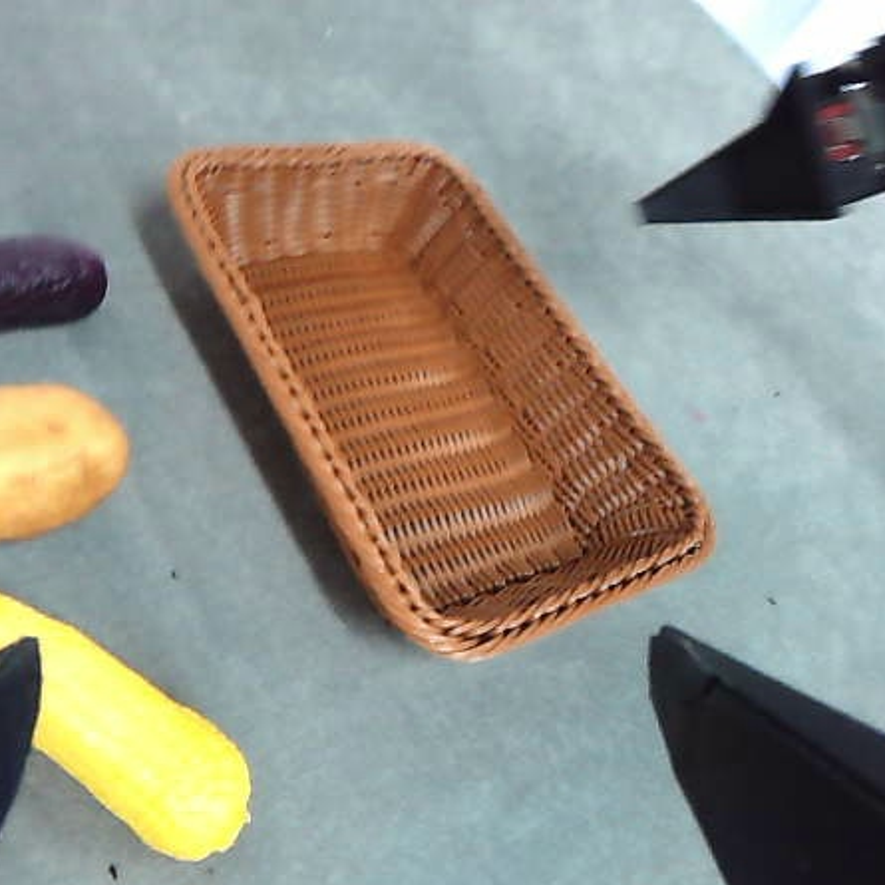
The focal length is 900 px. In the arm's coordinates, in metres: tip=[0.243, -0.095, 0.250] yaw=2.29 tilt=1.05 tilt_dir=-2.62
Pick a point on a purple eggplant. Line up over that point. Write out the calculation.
Purple eggplant: at (26, 279)
Spot straight below the gripper: below the image
Offset right in the image ≈ -0.092 m
Offset up in the image ≈ 0.269 m
Image right, in the arm's axes = (cos(yaw), sin(yaw)) = (cos(2.29), sin(2.29)) = (-0.659, 0.752)
Image up, in the arm's axes = (-sin(yaw), cos(yaw)) = (-0.752, -0.659)
Move = offset right × image right + offset up × image up = -0.092 × (-0.659, 0.752) + 0.269 × (-0.752, -0.659) = (-0.142, -0.246) m
Target = tip + move = (0.243, -0.095) + (-0.142, -0.246) = (0.101, -0.341) m
Length of the move = √((-0.142)² + (-0.246)²) = 0.284 m
Already lined up (within 0.02 m)? 0.284 ≥ 0.02, so no
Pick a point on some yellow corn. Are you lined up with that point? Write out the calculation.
Yellow corn: at (150, 756)
Spot straight below the gripper: below the image
Offset right in the image ≈ -0.006 m
Offset up in the image ≈ 0.057 m
Image right, in the arm's axes = (cos(yaw), sin(yaw)) = (cos(2.29), sin(2.29)) = (-0.659, 0.752)
Image up, in the arm's axes = (-sin(yaw), cos(yaw)) = (-0.752, -0.659)
Move = offset right × image right + offset up × image up = -0.006 × (-0.659, 0.752) + 0.057 × (-0.752, -0.659) = (-0.039, -0.042) m
Target = tip + move = (0.243, -0.095) + (-0.039, -0.042) = (0.204, -0.137) m
Length of the move = √((-0.039)² + (-0.042)²) = 0.057 m
Lined up (within 0.02 m)? 0.057 ≥ 0.02, so no
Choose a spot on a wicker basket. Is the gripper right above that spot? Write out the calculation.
Wicker basket: at (500, 488)
Spot straight below the gripper: below the image
Offset right in the image ≈ 0.162 m
Offset up in the image ≈ 0.237 m
Image right, in the arm's axes = (cos(yaw), sin(yaw)) = (cos(2.29), sin(2.29)) = (-0.659, 0.752)
Image up, in the arm's axes = (-sin(yaw), cos(yaw)) = (-0.752, -0.659)
Move = offset right × image right + offset up × image up = 0.162 × (-0.659, 0.752) + 0.237 × (-0.752, -0.659) = (-0.285, -0.034) m
Target = tip + move = (0.243, -0.095) + (-0.285, -0.034) = (-0.042, -0.129) m
Length of the move = √((-0.285)² + (-0.034)²) = 0.287 m
Lined up (within 0.02 m)? 0.287 ≥ 0.02, so no
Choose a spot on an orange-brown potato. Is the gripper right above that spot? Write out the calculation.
Orange-brown potato: at (8, 462)
Spot straight below the gripper: below the image
Offset right in the image ≈ -0.075 m
Offset up in the image ≈ 0.155 m
Image right, in the arm's axes = (cos(yaw), sin(yaw)) = (cos(2.29), sin(2.29)) = (-0.659, 0.752)
Image up, in the arm's axes = (-sin(yaw), cos(yaw)) = (-0.752, -0.659)
Move = offset right × image right + offset up × image up = -0.075 × (-0.659, 0.752) + 0.155 × (-0.752, -0.659) = (-0.067, -0.159) m
Target = tip + move = (0.243, -0.095) + (-0.067, -0.159) = (0.176, -0.254) m
Length of the move = √((-0.067)² + (-0.159)²) = 0.173 m
Lined up (within 0.02 m)? 0.173 ≥ 0.02, so no
